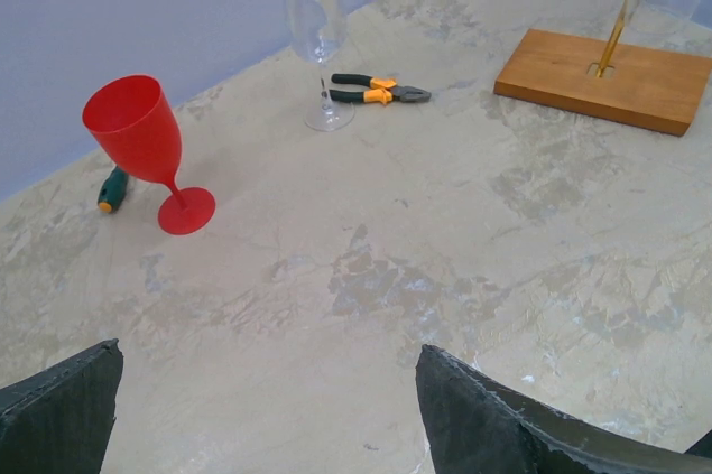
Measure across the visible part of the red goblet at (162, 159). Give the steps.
Physical span ≈ 18.4 cm
Edges: (106, 84), (208, 220)
Span in the image = sqrt((208 - 106)^2 + (220 - 84)^2) = 170 px
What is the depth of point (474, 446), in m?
0.10
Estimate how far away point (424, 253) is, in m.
0.51
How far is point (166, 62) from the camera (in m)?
0.68
